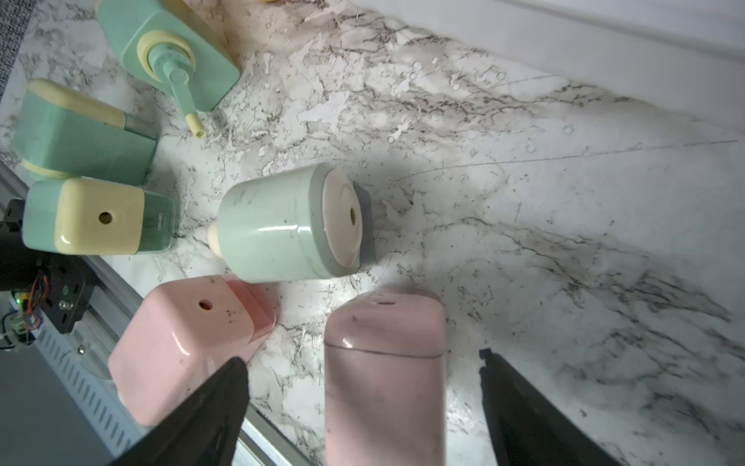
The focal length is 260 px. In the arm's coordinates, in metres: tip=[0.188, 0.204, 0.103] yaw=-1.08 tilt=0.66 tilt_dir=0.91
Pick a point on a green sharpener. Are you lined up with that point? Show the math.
Green sharpener: at (290, 222)
Spot straight below the gripper: (405, 321)
Error right in the picture ≈ -0.040 m
Error up in the picture ≈ 0.055 m
Picture right, in the arm's axes = (cos(yaw), sin(yaw)) = (cos(-1.08), sin(-1.08)) = (0.471, -0.882)
Picture up, in the arm's axes = (-sin(yaw), cos(yaw)) = (0.882, 0.471)
Move = error right × picture right + error up × picture up = -0.040 × (0.471, -0.882) + 0.055 × (0.882, 0.471) = (0.030, 0.061) m
New position = tip + move = (0.188, 0.204) + (0.030, 0.061) = (0.218, 0.265) m
Length of the move = √(0.030² + 0.061²) = 0.068 m
Lined up (within 0.02 m)? 0.068 ≥ 0.02, so no
